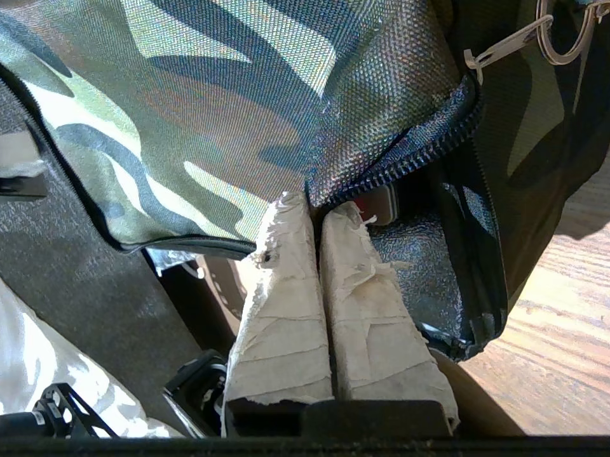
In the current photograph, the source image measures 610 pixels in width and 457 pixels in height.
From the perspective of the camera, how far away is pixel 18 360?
0.67 metres

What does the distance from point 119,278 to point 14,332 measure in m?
0.20

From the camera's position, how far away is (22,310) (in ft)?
2.16

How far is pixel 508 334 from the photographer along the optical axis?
0.40 metres

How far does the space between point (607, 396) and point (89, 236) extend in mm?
746

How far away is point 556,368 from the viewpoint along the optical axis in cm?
38.7

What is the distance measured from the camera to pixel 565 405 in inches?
16.10

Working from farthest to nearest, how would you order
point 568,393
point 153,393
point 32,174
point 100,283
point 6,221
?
point 153,393, point 100,283, point 6,221, point 568,393, point 32,174

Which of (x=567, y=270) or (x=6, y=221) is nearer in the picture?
(x=567, y=270)

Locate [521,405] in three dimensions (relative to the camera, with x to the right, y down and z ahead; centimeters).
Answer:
(23.4, 19.3, 45.4)

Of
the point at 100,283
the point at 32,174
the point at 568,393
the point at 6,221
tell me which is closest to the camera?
the point at 32,174

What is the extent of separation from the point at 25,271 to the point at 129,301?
21.5cm

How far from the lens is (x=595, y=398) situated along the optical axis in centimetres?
37.9

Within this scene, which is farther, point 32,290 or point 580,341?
point 32,290

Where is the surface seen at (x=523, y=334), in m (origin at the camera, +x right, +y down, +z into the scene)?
(0.201, 0.098, 0.388)

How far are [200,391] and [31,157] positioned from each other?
34.3 centimetres

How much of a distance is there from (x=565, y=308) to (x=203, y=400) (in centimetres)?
39.5

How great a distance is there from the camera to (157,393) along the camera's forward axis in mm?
944

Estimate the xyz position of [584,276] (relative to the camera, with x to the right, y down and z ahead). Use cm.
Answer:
(20.7, 3.6, 31.5)

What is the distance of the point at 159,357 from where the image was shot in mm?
921

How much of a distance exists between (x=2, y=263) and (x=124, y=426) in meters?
0.47

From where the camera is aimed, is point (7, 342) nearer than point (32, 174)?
No

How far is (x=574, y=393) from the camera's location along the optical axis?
392 millimetres
